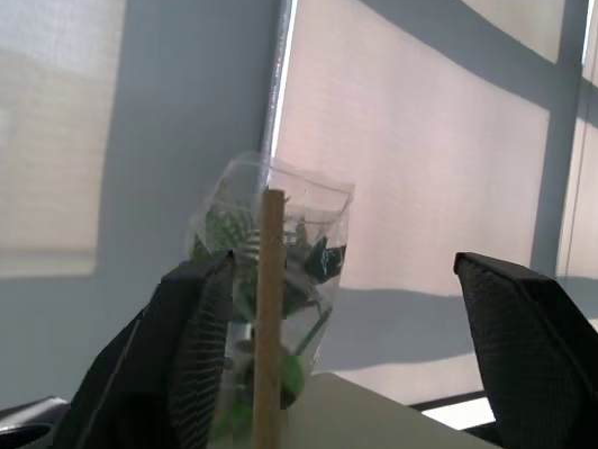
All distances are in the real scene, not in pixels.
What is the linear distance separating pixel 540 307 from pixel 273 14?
0.86 meters

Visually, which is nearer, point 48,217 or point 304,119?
point 48,217

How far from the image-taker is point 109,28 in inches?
26.71

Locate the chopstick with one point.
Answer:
[268,341]

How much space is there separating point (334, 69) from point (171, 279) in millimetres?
916

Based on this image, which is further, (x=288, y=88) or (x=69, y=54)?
(x=288, y=88)

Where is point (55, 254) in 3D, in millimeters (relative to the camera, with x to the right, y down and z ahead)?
(-340, 43, 620)

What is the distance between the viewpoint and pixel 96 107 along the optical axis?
66.7 centimetres

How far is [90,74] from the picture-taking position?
662mm

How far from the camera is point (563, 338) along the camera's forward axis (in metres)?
0.07

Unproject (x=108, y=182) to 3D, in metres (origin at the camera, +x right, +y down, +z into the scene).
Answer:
(-0.289, -0.063, 0.675)

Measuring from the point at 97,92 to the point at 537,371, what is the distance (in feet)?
2.38

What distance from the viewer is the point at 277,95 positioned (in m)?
0.87

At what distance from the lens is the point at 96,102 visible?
668 mm

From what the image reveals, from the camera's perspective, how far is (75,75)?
65.0 cm

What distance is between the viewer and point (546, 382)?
68 millimetres

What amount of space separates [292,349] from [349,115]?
60.0 cm

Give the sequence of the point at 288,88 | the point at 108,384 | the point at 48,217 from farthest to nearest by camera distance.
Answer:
the point at 288,88 > the point at 48,217 > the point at 108,384
